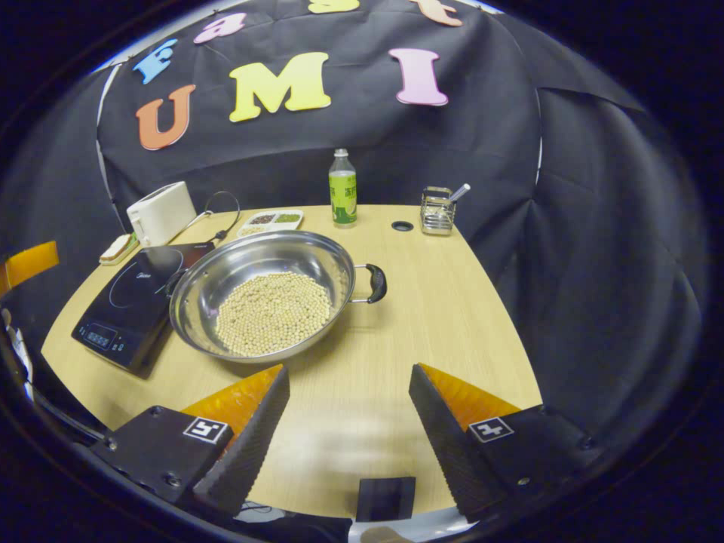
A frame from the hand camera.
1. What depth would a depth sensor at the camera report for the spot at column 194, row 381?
238 millimeters
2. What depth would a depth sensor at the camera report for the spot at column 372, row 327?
334 millimeters
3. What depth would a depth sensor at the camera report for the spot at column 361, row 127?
646 millimeters
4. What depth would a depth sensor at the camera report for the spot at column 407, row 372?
271 millimeters
